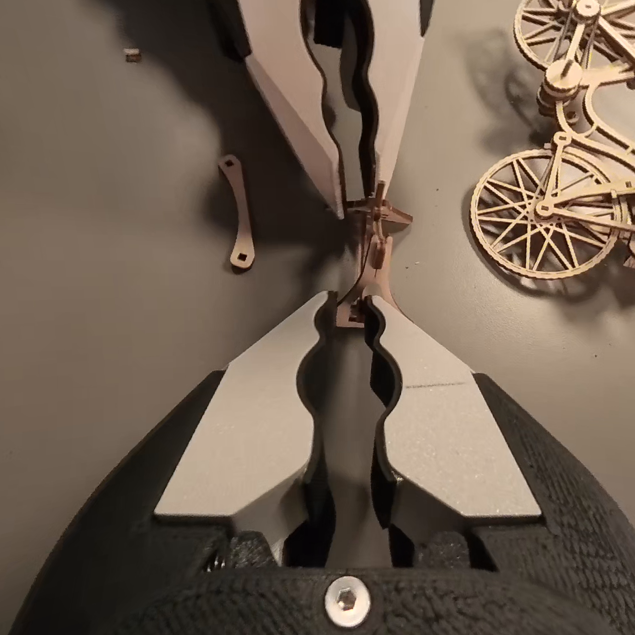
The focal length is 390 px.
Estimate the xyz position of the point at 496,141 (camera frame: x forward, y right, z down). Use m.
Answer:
(0.202, 0.096, -0.092)

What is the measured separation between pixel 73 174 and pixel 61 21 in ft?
0.30

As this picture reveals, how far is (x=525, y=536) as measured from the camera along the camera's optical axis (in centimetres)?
5.7

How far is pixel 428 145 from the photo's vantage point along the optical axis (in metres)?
0.20

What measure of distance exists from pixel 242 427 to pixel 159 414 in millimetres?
73

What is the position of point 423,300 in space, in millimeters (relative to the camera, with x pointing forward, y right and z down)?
(165, 47, -7)

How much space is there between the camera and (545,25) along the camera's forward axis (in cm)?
20.2

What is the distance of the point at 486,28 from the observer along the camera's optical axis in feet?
0.77

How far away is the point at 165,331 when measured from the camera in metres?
0.15

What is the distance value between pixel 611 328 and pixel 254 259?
163mm

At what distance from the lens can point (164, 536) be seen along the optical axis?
63 mm

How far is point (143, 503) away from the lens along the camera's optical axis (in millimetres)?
68

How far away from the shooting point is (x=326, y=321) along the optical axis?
12.3 cm

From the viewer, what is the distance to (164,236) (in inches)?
6.63

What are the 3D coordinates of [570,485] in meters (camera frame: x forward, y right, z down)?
(0.063, 0.045, 0.030)

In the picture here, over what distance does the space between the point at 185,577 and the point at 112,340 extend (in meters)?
0.11
